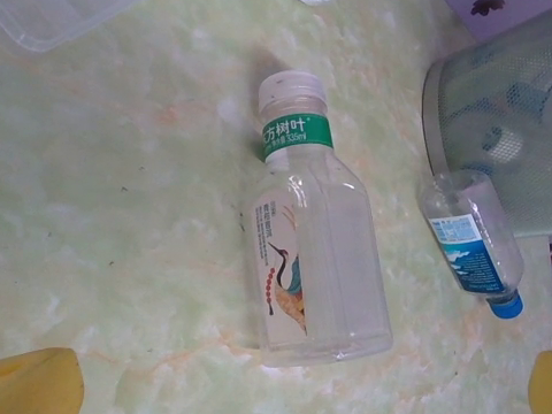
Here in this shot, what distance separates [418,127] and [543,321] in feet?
1.219

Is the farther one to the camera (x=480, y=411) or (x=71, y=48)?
(x=480, y=411)

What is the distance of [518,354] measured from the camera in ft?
1.698

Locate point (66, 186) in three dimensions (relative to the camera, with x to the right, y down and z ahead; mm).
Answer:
(-89, -9, 195)

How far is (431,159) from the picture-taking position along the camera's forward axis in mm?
437

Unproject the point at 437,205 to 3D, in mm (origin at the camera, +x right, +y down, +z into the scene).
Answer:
(145, -2, 398)

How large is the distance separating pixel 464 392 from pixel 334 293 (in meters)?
0.277

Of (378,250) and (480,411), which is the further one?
(480,411)

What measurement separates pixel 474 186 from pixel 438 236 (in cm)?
5.7

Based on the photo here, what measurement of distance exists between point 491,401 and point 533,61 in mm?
331

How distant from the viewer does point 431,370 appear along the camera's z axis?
375 mm

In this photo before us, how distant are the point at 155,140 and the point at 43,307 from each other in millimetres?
92

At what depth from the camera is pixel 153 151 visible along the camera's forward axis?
0.227 meters

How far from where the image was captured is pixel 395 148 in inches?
15.53

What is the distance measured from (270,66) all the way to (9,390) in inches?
10.14

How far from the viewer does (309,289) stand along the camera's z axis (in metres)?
0.216

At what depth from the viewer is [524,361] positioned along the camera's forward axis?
52.9cm

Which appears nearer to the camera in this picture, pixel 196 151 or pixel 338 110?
pixel 196 151

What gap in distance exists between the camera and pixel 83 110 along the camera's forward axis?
20.5 centimetres

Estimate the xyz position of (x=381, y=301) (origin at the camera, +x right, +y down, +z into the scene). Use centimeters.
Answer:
(5.5, 5.0, 23.4)

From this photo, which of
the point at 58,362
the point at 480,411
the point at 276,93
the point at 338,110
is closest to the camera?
the point at 58,362

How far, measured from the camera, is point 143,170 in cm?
22.1

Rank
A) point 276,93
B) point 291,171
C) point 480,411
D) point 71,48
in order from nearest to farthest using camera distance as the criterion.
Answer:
point 71,48 < point 291,171 < point 276,93 < point 480,411
